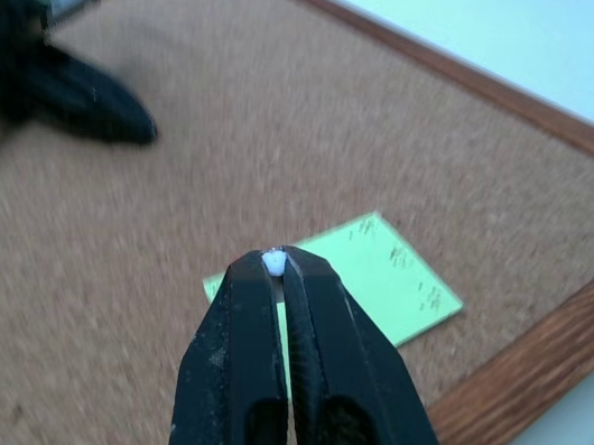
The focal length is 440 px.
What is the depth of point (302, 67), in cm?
25.0
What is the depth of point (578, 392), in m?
0.129
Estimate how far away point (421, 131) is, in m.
0.208
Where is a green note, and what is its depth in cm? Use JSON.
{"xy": [384, 274], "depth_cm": 15.8}
